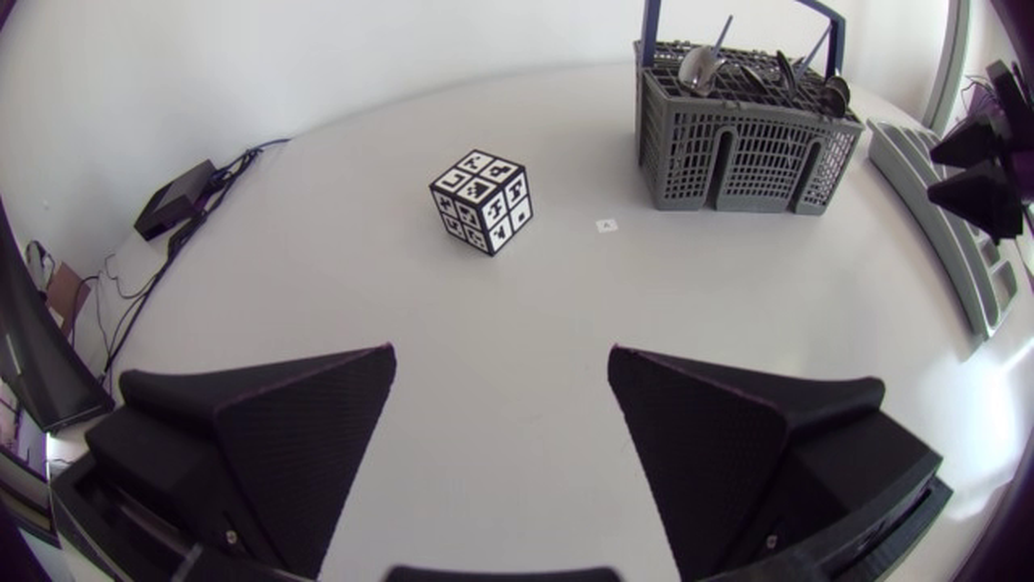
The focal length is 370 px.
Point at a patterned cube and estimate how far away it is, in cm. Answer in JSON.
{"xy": [482, 196], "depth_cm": 28.5}
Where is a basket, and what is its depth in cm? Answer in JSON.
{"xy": [745, 151], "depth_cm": 25.0}
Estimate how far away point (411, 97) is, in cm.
58.3
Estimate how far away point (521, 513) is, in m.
0.19
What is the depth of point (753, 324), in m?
0.24
